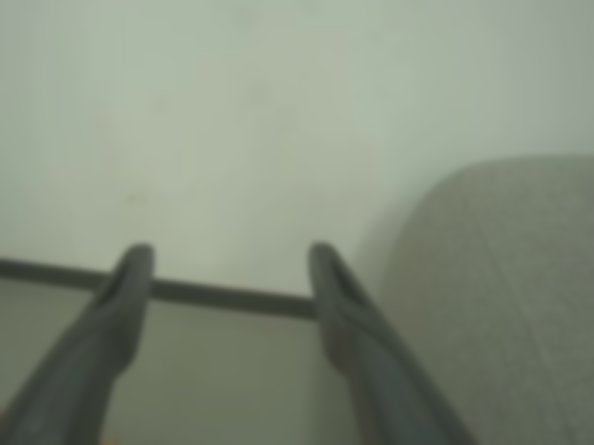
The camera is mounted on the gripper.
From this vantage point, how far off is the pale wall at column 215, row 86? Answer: 0.462 meters
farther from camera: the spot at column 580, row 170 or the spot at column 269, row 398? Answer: the spot at column 269, row 398
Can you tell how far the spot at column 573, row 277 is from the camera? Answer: 0.239 meters
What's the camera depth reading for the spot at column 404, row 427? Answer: 0.063 meters
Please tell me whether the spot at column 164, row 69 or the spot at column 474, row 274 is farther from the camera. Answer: the spot at column 164, row 69
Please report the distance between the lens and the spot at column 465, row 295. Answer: 0.279 meters
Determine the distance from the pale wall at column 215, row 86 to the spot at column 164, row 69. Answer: 0.064 meters
